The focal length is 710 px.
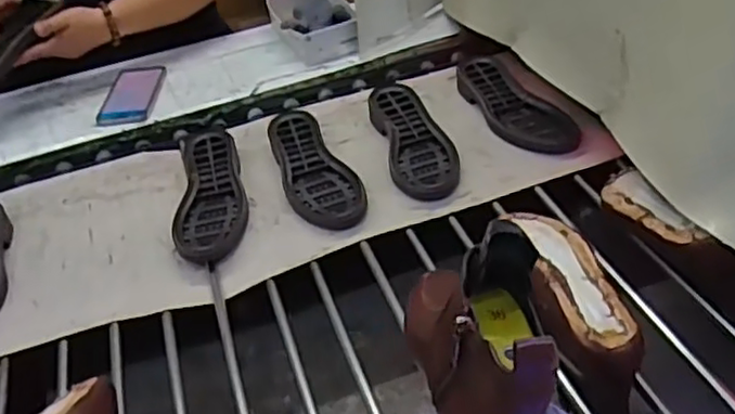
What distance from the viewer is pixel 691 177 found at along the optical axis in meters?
0.66

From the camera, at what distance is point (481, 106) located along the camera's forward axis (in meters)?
1.03

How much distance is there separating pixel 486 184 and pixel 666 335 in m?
0.29

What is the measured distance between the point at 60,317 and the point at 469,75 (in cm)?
65.3

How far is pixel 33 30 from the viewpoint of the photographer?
1.07 m

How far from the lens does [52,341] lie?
780 mm

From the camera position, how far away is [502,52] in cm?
110.3

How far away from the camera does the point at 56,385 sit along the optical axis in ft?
2.41

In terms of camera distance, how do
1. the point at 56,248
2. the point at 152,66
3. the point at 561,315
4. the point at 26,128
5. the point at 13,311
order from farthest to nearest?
the point at 152,66 → the point at 26,128 → the point at 56,248 → the point at 13,311 → the point at 561,315

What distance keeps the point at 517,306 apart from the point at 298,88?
772 mm

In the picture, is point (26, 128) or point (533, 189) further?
point (26, 128)

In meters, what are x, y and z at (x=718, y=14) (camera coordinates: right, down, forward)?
(0.322, -0.177, 0.655)

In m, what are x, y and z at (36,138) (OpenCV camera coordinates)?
(-0.499, -0.104, 1.074)

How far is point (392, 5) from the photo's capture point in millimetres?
1205

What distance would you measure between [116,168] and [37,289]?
24.4 centimetres

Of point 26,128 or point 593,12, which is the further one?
point 26,128

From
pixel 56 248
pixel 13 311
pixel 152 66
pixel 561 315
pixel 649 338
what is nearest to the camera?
pixel 561 315

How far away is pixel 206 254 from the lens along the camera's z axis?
852 mm

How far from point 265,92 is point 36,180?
363 millimetres

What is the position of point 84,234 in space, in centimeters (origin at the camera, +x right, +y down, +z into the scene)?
(-36.6, 3.6, 92.2)

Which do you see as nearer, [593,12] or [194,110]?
[593,12]

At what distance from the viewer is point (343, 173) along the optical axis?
36.43 inches

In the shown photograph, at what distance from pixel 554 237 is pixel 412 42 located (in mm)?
560
